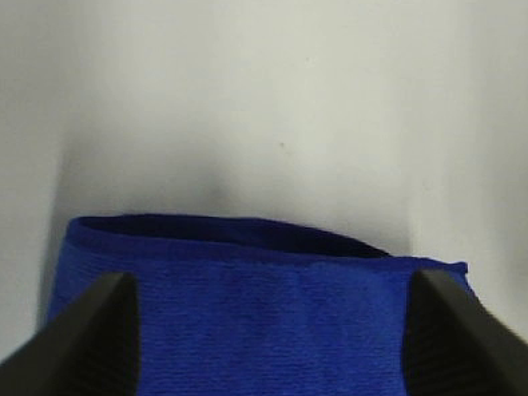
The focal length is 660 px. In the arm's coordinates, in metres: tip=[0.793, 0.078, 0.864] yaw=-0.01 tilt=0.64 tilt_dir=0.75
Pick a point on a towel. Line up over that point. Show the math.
Towel: at (266, 363)
Going straight down, the gripper lands at: (97, 257)
Error right in the image ~ 0.051 m
Error up in the image ~ -0.035 m
Image right, in the arm's axes = (cos(yaw), sin(yaw)) = (cos(-0.01), sin(-0.01)) = (1.000, -0.010)
Image up, in the arm's axes = (-sin(yaw), cos(yaw)) = (0.010, 1.000)
Move = error right * image right + error up * image up = 0.051 * (1.000, -0.010) + (-0.035) * (0.010, 1.000) = (0.051, -0.036) m
Goal = tip + move = (0.793, 0.078) + (0.051, -0.036) = (0.844, 0.042) m
Distance to move = sqrt(0.051**2 + (-0.036)**2) = 0.062 m
Lined up before moving (within 0.02 m)? 0.062 >= 0.02, so no
